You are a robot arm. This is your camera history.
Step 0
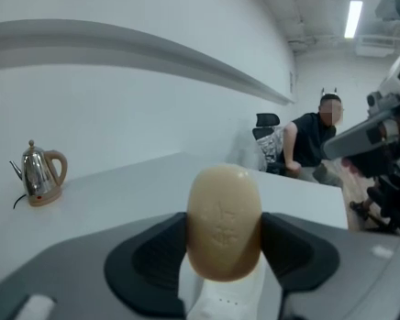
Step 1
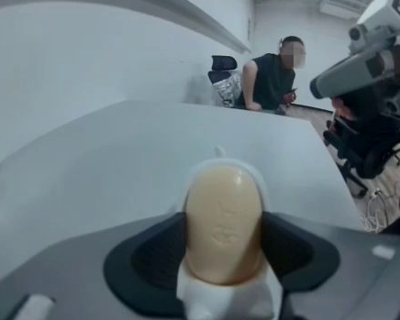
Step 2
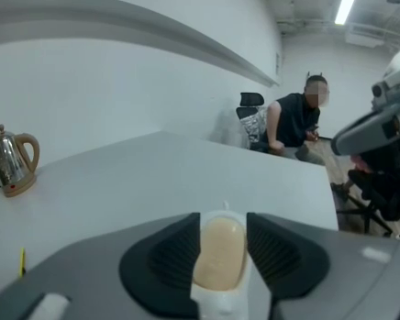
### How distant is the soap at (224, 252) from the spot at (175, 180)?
Looks like 278 mm.

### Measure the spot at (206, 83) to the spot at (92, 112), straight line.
Estimated: 970 mm.

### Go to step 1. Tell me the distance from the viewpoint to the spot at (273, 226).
About 75 mm from the camera.

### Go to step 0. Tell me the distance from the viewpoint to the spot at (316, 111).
2882 mm, roughly.

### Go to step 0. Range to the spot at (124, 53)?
Around 605 mm.

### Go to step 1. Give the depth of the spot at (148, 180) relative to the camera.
The spot at (148, 180) sits about 216 mm away.

